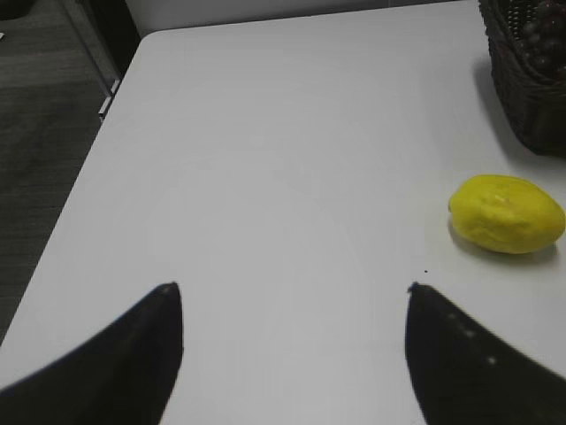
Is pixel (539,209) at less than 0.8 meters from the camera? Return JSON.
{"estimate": true}
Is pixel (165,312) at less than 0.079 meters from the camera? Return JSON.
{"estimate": false}
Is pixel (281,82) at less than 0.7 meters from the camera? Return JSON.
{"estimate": true}
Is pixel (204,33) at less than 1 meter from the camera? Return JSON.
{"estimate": true}
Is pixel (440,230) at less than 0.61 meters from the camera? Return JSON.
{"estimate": true}
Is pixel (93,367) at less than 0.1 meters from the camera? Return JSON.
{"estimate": true}
